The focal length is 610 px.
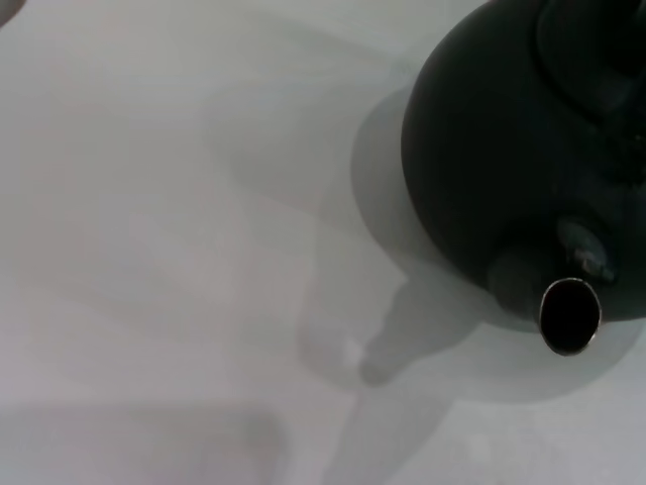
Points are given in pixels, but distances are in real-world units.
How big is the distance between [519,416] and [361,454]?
0.195ft

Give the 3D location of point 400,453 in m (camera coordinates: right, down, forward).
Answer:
(0.029, 0.071, 0.211)

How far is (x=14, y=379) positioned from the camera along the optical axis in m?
0.211

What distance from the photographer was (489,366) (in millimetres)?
231

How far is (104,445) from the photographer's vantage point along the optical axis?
203 millimetres

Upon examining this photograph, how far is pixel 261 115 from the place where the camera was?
28.4 centimetres

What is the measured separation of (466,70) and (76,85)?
17.6 cm

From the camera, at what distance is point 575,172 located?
18.4 centimetres

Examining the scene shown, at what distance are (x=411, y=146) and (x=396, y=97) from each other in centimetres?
8.2

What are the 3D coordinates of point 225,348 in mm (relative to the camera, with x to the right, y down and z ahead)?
(-33, 38, 224)

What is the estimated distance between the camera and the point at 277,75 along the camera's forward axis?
29.8 cm

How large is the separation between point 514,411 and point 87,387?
15.0cm

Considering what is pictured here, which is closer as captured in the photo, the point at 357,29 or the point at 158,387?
the point at 158,387

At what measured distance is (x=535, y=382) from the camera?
230 millimetres

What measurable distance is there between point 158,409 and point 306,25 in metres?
0.206

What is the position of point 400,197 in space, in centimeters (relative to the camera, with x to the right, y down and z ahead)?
(3.7, -2.1, 26.8)

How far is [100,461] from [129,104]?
0.155 metres

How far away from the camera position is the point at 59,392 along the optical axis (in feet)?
0.689

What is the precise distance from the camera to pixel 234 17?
0.316 meters

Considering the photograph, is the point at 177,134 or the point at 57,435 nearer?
the point at 57,435
